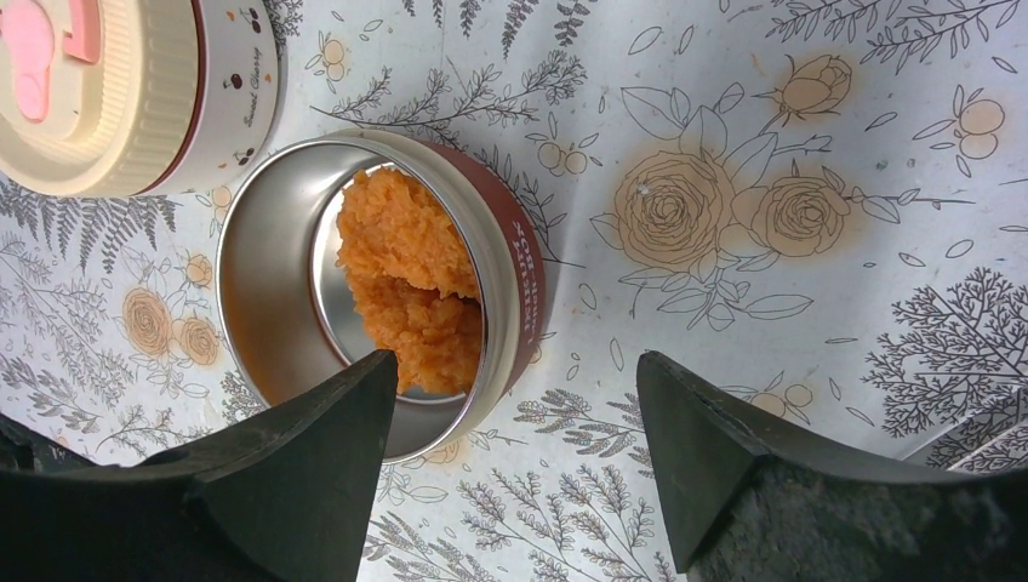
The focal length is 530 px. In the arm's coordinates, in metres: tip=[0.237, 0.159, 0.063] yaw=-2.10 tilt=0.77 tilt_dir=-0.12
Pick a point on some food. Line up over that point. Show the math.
Food: at (405, 260)
Where the gripper would land: (573, 318)
Offset right in the image ≈ -0.047 m
Offset up in the image ≈ 0.026 m
Image right, in the arm's axes = (cos(yaw), sin(yaw)) = (cos(-2.10), sin(-2.10)) = (-0.505, -0.863)
Image up, in the arm's axes = (-sin(yaw), cos(yaw)) = (0.863, -0.505)
Move = offset right * image right + offset up * image up = -0.047 * (-0.505, -0.863) + 0.026 * (0.863, -0.505) = (0.046, 0.027) m
New position = tip + move = (0.237, 0.159) + (0.046, 0.027) = (0.283, 0.186) m
Length of the move = sqrt(0.046^2 + 0.027^2) = 0.053 m
Lined up before the move (within 0.02 m)? 0.053 >= 0.02, so no
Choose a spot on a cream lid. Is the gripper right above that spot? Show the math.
Cream lid: at (97, 55)
Where the gripper would land: (573, 318)
Offset right in the image ≈ -0.155 m
Offset up in the image ≈ 0.097 m
Image right, in the arm's axes = (cos(yaw), sin(yaw)) = (cos(-2.10), sin(-2.10)) = (-0.505, -0.863)
Image up, in the arm's axes = (-sin(yaw), cos(yaw)) = (0.863, -0.505)
Move = offset right * image right + offset up * image up = -0.155 * (-0.505, -0.863) + 0.097 * (0.863, -0.505) = (0.162, 0.085) m
New position = tip + move = (0.237, 0.159) + (0.162, 0.085) = (0.399, 0.244) m
Length of the move = sqrt(0.162^2 + 0.085^2) = 0.183 m
Lined up (within 0.02 m)? 0.183 >= 0.02, so no
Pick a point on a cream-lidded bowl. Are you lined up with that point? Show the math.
Cream-lidded bowl: at (293, 326)
Where the gripper would land: (573, 318)
Offset right in the image ≈ -0.112 m
Offset up in the image ≈ -0.006 m
Image right, in the arm's axes = (cos(yaw), sin(yaw)) = (cos(-2.10), sin(-2.10)) = (-0.505, -0.863)
Image up, in the arm's axes = (-sin(yaw), cos(yaw)) = (0.863, -0.505)
Move = offset right * image right + offset up * image up = -0.112 * (-0.505, -0.863) + (-0.006) * (0.863, -0.505) = (0.051, 0.100) m
New position = tip + move = (0.237, 0.159) + (0.051, 0.100) = (0.288, 0.259) m
Length of the move = sqrt(0.051^2 + 0.100^2) = 0.112 m
Lined up (within 0.02 m)? 0.112 >= 0.02, so no
